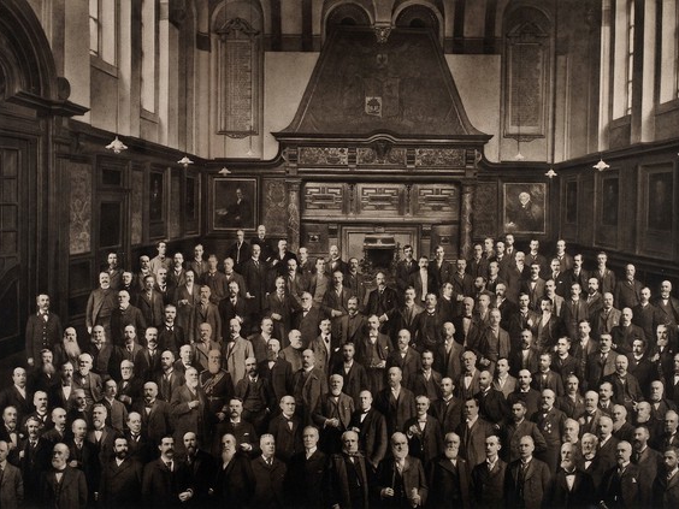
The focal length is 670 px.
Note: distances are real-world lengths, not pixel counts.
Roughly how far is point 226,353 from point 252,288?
2.03m

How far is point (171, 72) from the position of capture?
1068 cm

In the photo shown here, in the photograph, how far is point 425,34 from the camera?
10331 millimetres

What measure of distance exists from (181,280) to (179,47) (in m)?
3.68

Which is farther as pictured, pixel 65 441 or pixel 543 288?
pixel 543 288

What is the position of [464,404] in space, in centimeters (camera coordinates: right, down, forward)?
(143, 173, 771)

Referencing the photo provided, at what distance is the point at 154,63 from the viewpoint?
1062cm

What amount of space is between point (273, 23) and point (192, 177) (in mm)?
2717

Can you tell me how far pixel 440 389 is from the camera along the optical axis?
7967mm

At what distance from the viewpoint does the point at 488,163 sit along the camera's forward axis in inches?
414

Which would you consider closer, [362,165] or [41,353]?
[41,353]

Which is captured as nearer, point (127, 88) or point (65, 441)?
point (65, 441)

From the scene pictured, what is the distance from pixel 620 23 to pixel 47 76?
753 cm

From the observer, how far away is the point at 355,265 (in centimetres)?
1011

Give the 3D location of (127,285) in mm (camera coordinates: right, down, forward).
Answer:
(-3033, 447, 9557)

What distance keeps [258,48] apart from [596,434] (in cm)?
728

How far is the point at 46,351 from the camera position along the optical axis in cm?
763

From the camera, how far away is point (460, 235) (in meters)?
10.5

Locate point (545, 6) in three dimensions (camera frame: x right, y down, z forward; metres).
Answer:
(2.97, -3.57, 9.65)

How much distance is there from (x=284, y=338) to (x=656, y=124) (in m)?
5.70

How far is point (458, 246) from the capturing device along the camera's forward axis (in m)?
10.6
